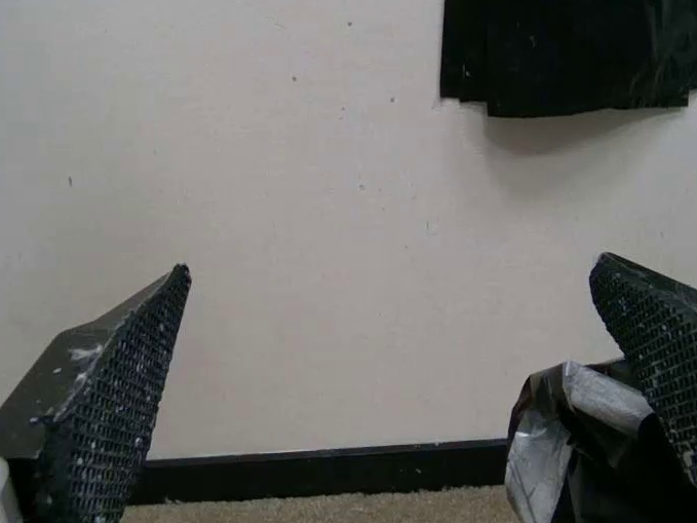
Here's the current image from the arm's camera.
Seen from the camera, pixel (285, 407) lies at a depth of 26.0 inches.
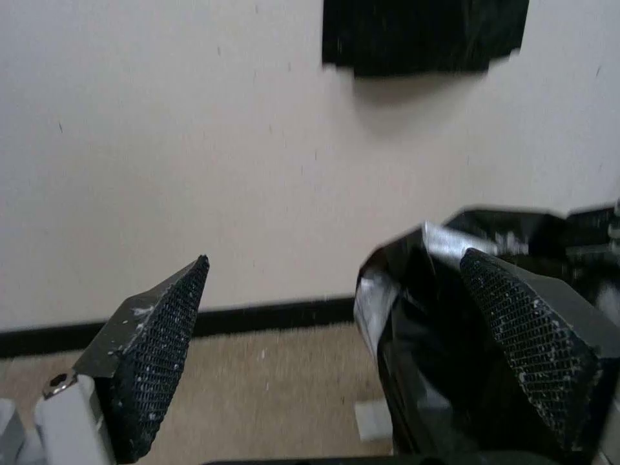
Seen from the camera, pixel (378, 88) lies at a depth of 20.3 inches.
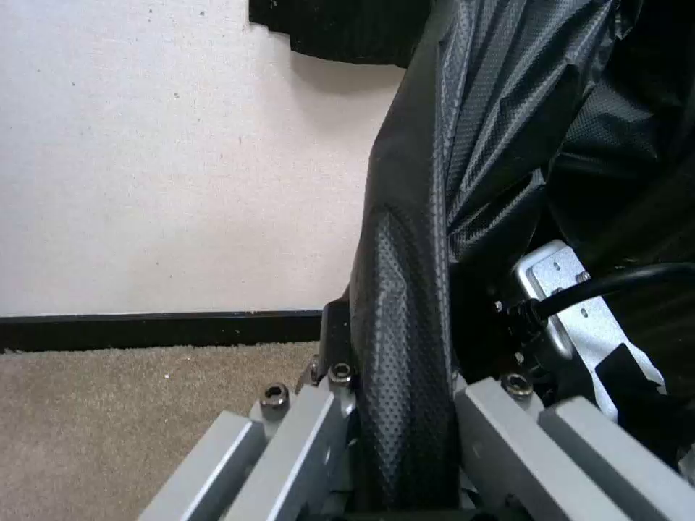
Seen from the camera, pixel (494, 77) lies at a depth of 5.0 inches.
